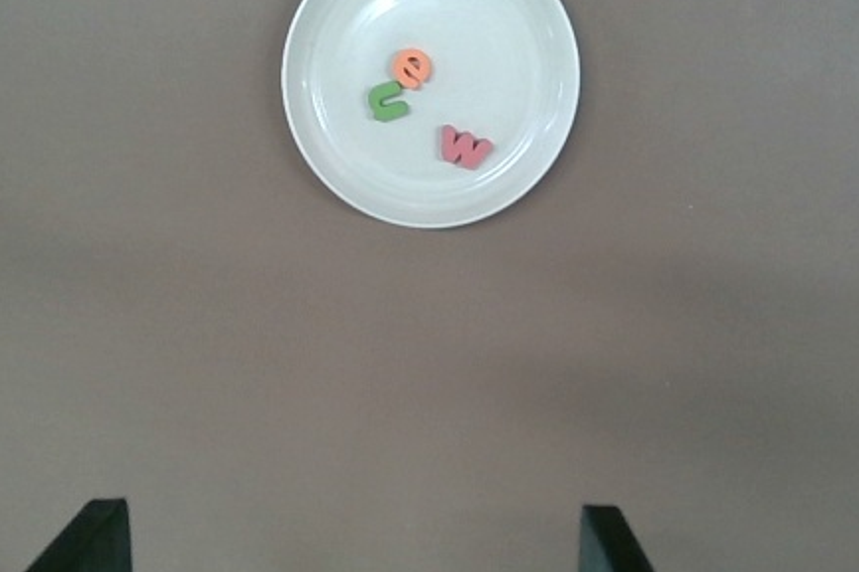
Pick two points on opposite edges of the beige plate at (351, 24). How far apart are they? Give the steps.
Real size ≈ 20.0 cm
Edges: (282, 77), (580, 77)
Size in the image = 580 - 282 = 298 px
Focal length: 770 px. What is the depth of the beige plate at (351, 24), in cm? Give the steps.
Depth = focal length * real size / size in the image = 770 * 20.0 / 298 = 51.7 cm
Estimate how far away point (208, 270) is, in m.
0.579
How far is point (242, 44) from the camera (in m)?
0.536
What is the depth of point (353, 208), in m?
0.561
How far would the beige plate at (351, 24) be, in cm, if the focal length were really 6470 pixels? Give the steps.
Depth = focal length * real size / size in the image = 6470 * 20.0 / 298 = 434.2 cm
